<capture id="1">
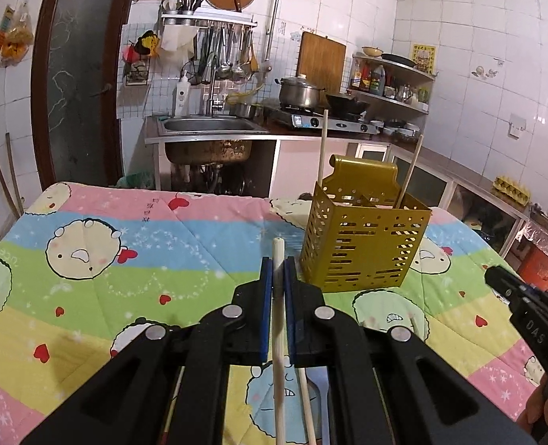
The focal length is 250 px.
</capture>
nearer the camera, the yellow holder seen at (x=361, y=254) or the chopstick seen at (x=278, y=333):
The chopstick.
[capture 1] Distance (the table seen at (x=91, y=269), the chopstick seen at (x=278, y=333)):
29.9 cm.
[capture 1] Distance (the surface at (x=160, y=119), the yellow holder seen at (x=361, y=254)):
128.1 cm.
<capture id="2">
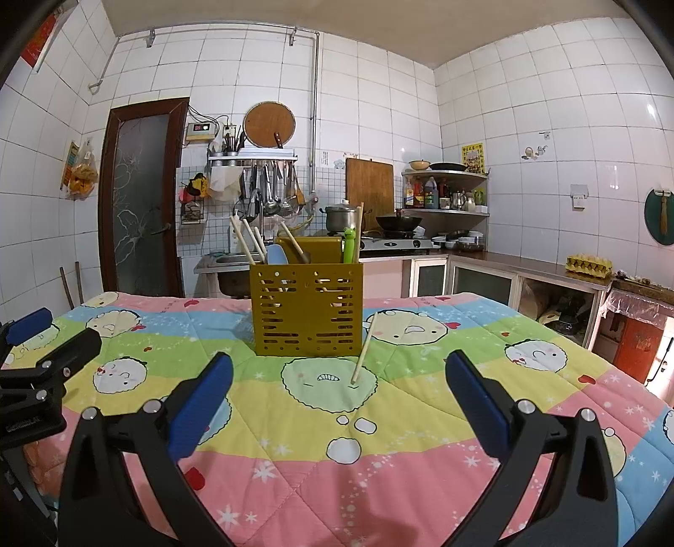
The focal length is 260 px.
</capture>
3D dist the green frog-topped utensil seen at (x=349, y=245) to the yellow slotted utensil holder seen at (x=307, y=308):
12.3 cm.
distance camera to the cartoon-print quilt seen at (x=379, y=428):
20.8 cm.
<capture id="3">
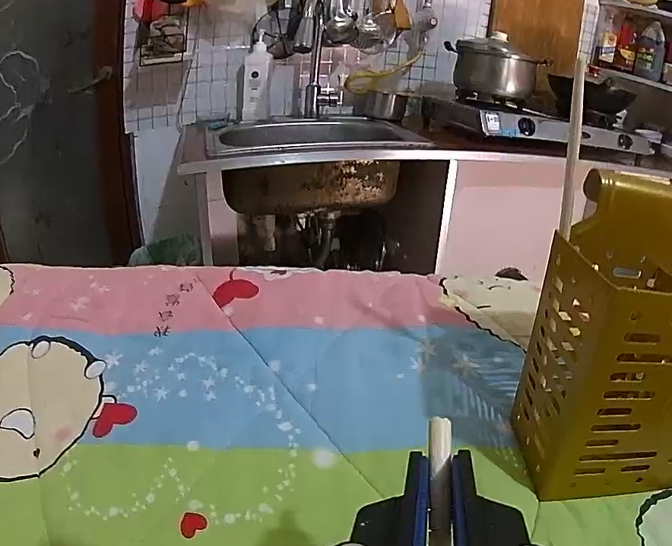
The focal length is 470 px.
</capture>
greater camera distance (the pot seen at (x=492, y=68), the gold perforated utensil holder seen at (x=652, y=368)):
The pot.
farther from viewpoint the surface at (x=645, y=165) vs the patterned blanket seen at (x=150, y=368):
The surface at (x=645, y=165).
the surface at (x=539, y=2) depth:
147.7 cm.
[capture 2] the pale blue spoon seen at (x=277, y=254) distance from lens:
40.0 cm.
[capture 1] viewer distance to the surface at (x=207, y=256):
34.2 cm.
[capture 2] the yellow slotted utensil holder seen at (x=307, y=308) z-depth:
34.3 cm.
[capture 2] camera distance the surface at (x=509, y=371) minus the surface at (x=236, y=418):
4.6 cm.
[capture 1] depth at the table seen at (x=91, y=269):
26.7 cm.
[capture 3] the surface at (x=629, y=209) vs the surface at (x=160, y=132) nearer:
The surface at (x=629, y=209).
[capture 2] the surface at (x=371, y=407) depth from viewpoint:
24.3 cm.
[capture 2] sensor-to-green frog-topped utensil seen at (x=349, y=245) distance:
40.2 cm.
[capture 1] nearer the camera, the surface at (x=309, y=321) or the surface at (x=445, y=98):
The surface at (x=309, y=321).
